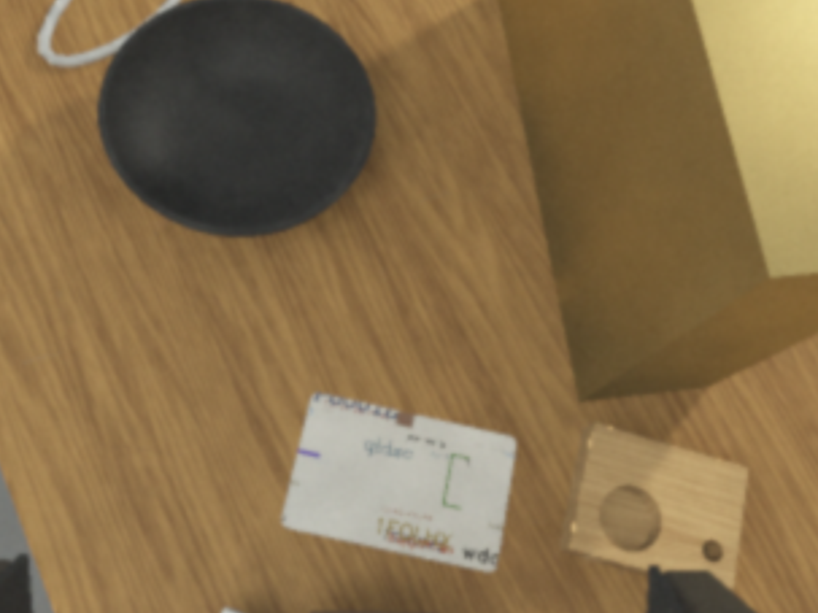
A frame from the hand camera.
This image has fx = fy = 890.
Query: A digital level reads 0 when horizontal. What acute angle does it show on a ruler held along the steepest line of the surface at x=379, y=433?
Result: 0°
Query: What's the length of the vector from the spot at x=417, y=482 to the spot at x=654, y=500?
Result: 94 mm
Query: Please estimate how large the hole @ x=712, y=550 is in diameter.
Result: 9 mm
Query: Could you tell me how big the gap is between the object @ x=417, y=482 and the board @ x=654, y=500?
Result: 24 mm
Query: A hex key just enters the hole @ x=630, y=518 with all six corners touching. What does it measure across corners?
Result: 26 mm
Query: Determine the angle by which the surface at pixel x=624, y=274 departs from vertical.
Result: 0°
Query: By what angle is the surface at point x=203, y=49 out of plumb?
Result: 46°
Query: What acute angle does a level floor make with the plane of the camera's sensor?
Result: 20°
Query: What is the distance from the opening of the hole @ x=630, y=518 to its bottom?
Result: 12 mm
